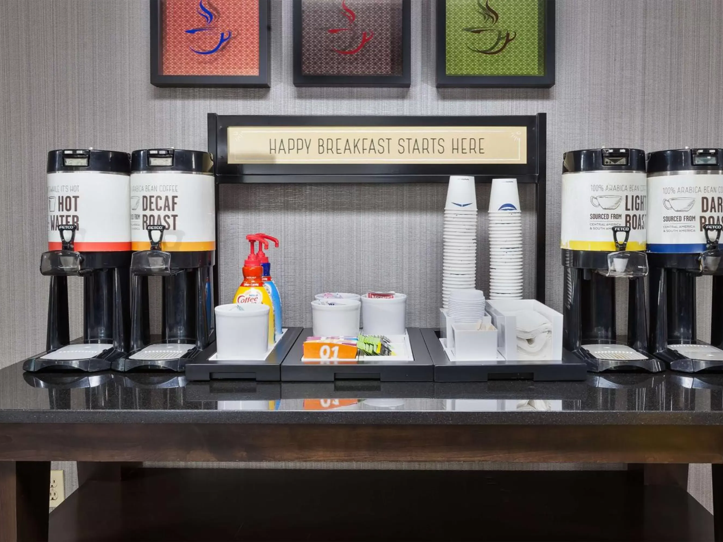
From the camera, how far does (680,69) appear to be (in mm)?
1515

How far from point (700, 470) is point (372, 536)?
0.98 metres

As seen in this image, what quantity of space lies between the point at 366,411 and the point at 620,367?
0.55m

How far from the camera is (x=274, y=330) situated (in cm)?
132

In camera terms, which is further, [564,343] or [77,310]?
[77,310]

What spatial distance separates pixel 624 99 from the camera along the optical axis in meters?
1.52

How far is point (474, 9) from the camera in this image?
1.50 metres

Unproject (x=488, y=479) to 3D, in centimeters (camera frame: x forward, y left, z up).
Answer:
(143, -31, -52)

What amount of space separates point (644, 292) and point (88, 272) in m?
1.23

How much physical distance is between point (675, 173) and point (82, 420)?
4.07ft

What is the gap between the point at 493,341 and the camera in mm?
1148

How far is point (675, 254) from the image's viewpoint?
4.02ft

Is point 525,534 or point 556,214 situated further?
point 556,214

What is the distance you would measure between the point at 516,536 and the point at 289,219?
933 mm

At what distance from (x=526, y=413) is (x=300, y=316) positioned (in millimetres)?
778

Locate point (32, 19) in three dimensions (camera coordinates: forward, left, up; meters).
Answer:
(1.56, 0.87, 0.67)

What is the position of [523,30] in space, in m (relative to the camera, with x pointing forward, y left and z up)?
(1.51, -0.42, 0.63)

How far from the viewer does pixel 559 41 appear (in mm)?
1522

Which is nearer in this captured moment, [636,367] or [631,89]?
[636,367]

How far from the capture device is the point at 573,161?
124 centimetres

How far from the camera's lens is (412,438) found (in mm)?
972
